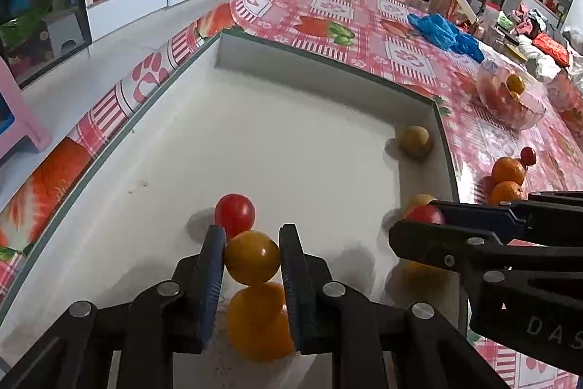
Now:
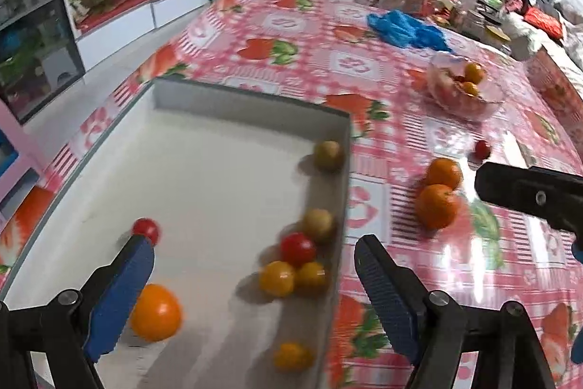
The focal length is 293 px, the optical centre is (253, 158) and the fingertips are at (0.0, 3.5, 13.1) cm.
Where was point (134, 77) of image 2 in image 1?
[192, 30]
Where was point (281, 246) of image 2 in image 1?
[386, 233]
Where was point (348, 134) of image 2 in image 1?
[433, 121]
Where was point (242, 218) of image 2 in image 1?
[342, 201]
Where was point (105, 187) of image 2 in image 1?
[160, 150]
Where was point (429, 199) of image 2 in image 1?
[506, 194]
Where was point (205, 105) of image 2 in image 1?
[277, 70]
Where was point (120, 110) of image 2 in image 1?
[179, 61]
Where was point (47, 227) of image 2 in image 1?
[84, 194]
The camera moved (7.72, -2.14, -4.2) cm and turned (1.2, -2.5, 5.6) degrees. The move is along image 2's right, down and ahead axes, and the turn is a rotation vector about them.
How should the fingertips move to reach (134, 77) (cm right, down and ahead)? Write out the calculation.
Same point in image 1: (192, 30)
Lens distortion: too large to triangulate
Depth by eye: about 30.3 cm
Right of the camera: about -13.5 cm
Down from the camera: about -9.1 cm
Offset = (right, down, depth) - fingertips = (-13.5, -9.1, 30.3) - (0.0, 3.5, 13.1) = (-13.5, -12.6, 17.2) cm
If I closed now, would that point be between the fingertips? no
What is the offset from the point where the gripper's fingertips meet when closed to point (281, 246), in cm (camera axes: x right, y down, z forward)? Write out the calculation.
Same point in image 1: (386, 233)
Lens distortion: too large to triangulate
Depth by eye: about 19.4 cm
Right of the camera: about 1.9 cm
Down from the camera: about 6.0 cm
Offset = (right, down, depth) - fingertips = (1.9, 6.0, 19.4) - (0.0, 3.5, 13.1) = (1.9, 2.5, 6.3) cm
If I closed now, would that point be between the fingertips? no
